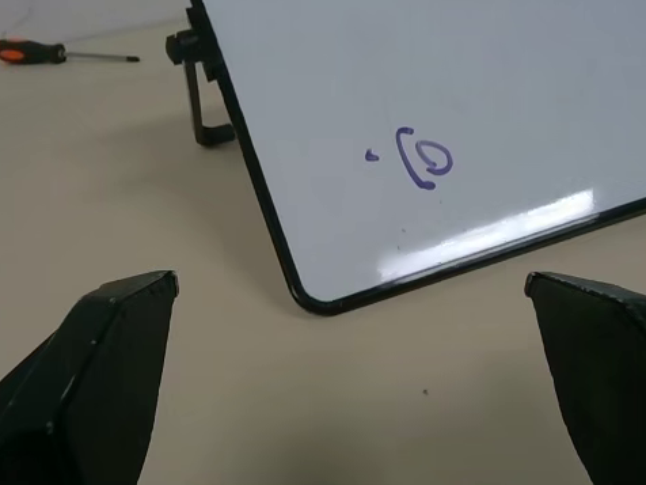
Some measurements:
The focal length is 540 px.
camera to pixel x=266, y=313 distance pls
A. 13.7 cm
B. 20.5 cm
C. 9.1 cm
B
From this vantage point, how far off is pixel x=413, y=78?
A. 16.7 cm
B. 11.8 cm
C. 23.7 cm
C
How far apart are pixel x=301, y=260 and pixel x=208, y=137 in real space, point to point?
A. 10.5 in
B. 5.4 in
B
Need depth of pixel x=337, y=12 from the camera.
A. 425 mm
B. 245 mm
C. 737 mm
B
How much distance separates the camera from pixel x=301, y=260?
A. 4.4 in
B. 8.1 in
B
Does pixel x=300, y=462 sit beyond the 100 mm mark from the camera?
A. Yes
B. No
A
